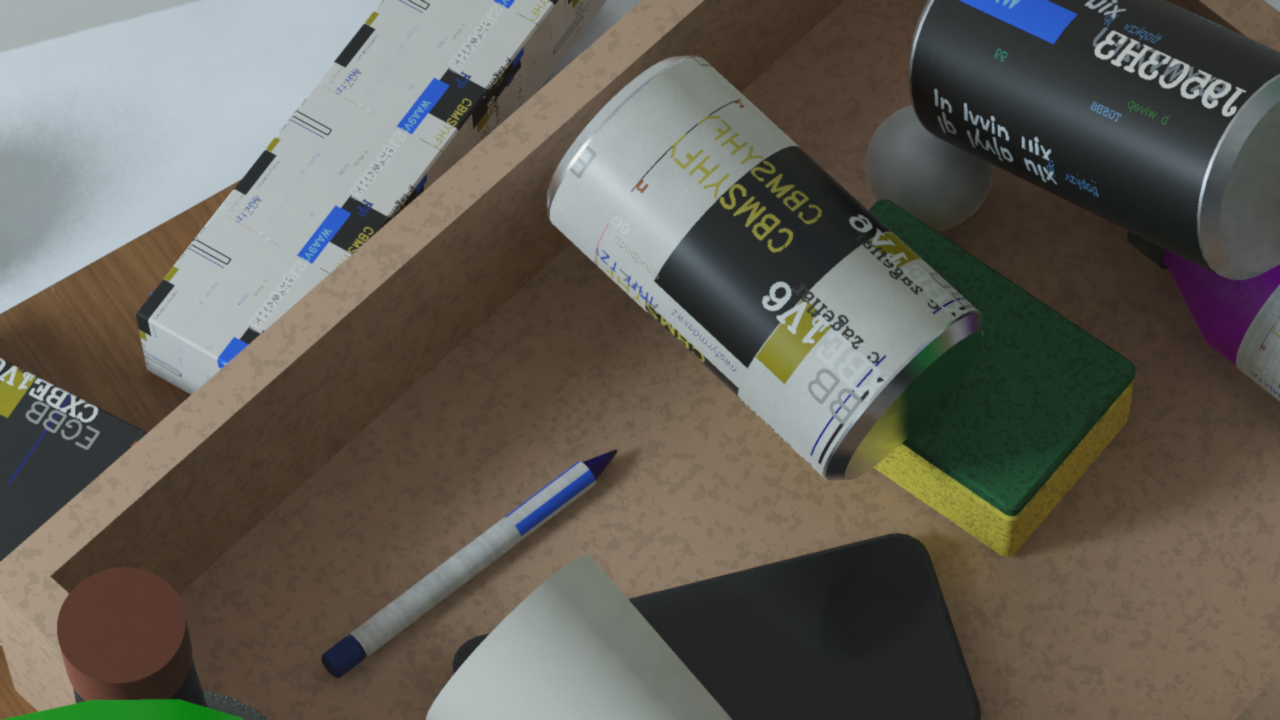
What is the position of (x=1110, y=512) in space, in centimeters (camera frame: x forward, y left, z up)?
(149.7, -14.2, -4.6)

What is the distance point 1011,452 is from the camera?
1.469 metres

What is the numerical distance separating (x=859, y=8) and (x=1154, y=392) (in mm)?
166

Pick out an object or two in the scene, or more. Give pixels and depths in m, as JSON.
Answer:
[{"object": "ball", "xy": [925, 172], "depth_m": 1.514}, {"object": "pen", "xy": [464, 565], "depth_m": 1.481}]

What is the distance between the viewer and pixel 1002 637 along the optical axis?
4.845 ft

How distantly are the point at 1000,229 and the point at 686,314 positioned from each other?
150mm

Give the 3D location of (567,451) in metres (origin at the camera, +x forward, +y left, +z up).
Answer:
(1.509, 0.022, -0.028)

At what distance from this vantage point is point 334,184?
4.978ft

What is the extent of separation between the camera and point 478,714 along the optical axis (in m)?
1.399

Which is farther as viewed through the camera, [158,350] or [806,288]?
[158,350]

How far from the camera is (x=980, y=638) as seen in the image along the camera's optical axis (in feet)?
4.845

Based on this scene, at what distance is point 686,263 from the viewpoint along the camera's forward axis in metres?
1.429

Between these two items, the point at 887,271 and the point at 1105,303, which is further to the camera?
the point at 1105,303

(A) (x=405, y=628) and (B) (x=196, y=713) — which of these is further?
(A) (x=405, y=628)

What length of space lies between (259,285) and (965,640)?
0.783 ft

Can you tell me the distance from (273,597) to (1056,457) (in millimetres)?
238

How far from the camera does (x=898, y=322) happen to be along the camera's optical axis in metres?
1.415

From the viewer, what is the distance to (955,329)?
4.662 ft
